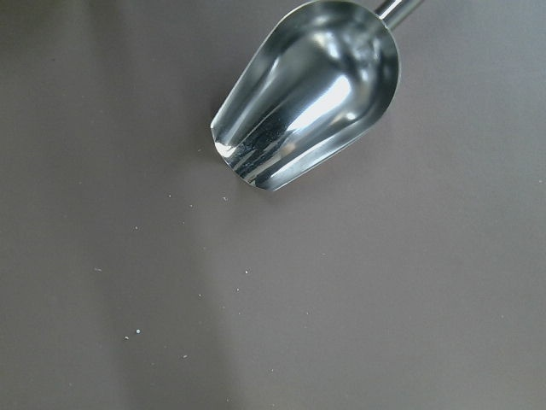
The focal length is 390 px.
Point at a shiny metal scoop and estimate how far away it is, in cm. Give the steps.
Pixel: (319, 81)
Edges: (263, 43), (377, 120)
Span in pixels = √((377 − 263)² + (120 − 43)²) = 138 px
Physical span ≈ 9.6 cm
Depth = focal length × physical span / span in pixels = 390 × 9.6 / 138 = 27.1 cm
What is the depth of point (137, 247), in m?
0.318
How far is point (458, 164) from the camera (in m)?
0.316
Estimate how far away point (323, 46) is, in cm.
27.8
